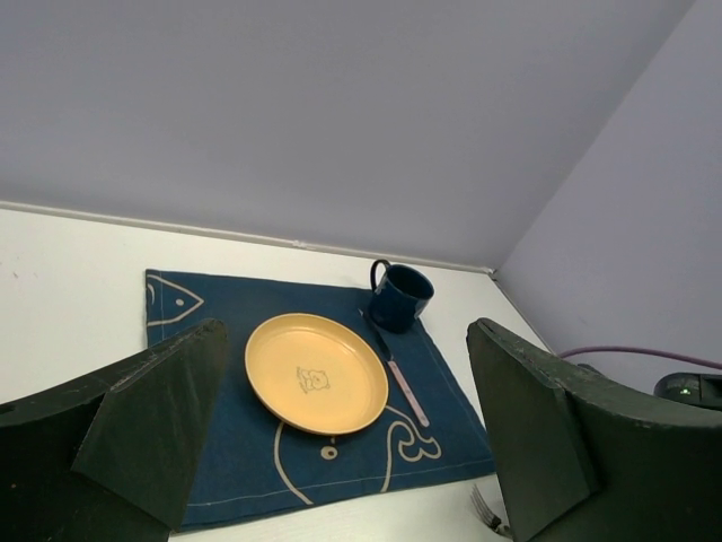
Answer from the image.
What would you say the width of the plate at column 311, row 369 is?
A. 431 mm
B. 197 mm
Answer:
B
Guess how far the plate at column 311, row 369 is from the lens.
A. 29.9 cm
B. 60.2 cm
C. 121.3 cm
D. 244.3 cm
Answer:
B
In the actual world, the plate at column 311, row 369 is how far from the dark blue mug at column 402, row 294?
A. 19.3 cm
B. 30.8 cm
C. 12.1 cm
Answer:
A
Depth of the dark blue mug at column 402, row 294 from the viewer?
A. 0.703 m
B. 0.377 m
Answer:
A
